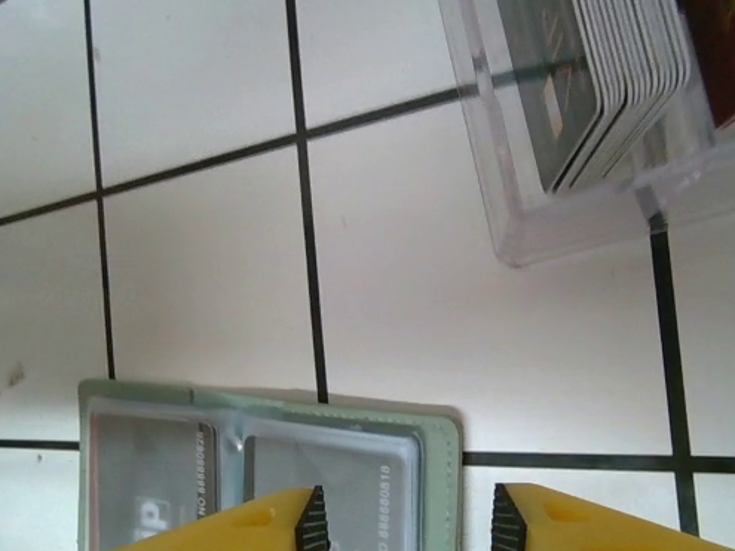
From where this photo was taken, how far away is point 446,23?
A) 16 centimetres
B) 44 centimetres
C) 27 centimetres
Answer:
A)
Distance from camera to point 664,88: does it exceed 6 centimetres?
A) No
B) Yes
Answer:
B)
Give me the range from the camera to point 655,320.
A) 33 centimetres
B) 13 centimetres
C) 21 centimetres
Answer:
B)
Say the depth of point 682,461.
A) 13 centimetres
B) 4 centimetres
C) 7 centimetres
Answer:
A)
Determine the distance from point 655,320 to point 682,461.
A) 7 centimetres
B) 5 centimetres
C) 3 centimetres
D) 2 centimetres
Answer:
C)
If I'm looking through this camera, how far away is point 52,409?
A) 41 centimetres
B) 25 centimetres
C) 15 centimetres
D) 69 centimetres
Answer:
B)
